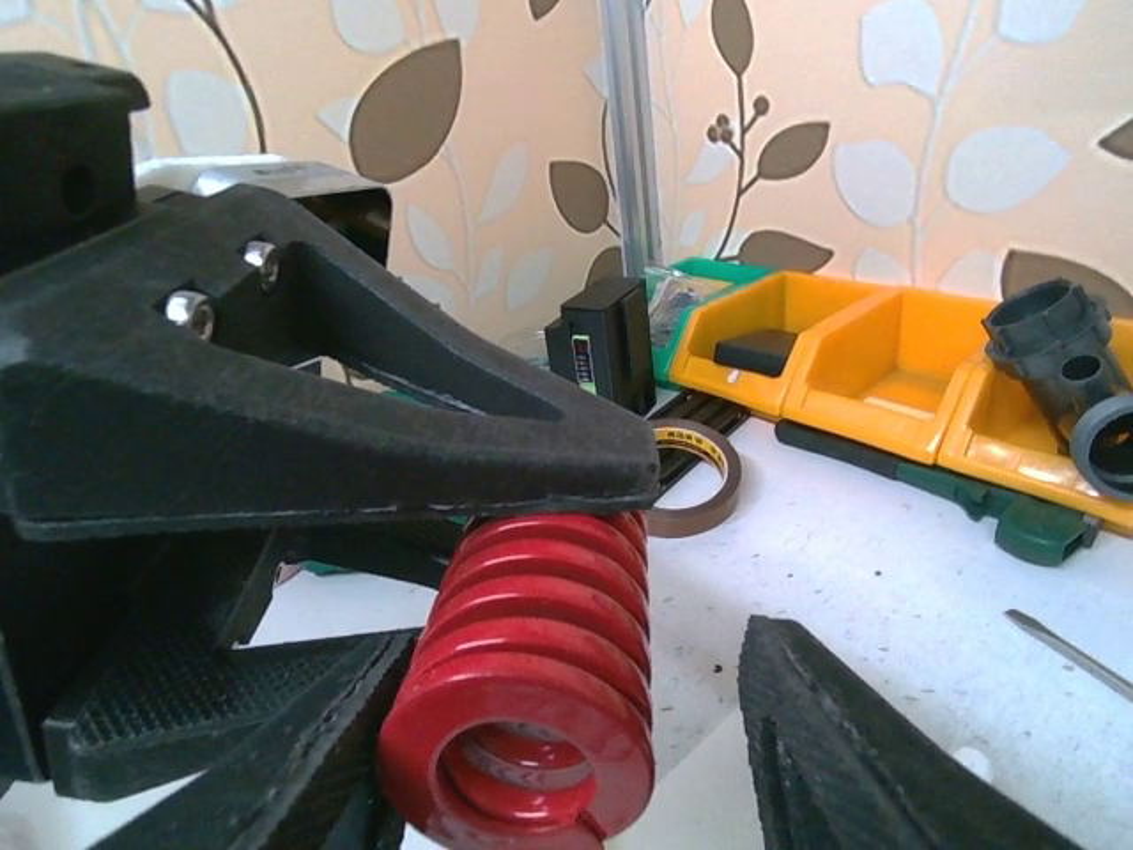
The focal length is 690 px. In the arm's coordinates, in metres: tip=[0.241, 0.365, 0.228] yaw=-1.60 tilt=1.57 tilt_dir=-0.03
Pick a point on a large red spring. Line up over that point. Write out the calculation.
Large red spring: at (514, 742)
Where the gripper would land: (567, 659)
Offset right in the picture ≈ -0.004 m
Offset up in the picture ≈ -0.018 m
Picture right, in the arm's axes = (cos(yaw), sin(yaw)) = (cos(-1.60), sin(-1.60)) = (-0.029, -1.000)
Picture up, in the arm's axes = (-sin(yaw), cos(yaw)) = (1.000, -0.029)
Move = offset right × picture right + offset up × picture up = -0.004 × (-0.029, -1.000) + (-0.018) × (1.000, -0.029) = (-0.018, 0.005) m
Target = tip + move = (0.241, 0.365) + (-0.018, 0.005) = (0.223, 0.370) m
Distance to move = √((-0.018)² + 0.005²) = 0.019 m
Lined up already (within 0.02 m)? 0.019 < 0.02, so yes
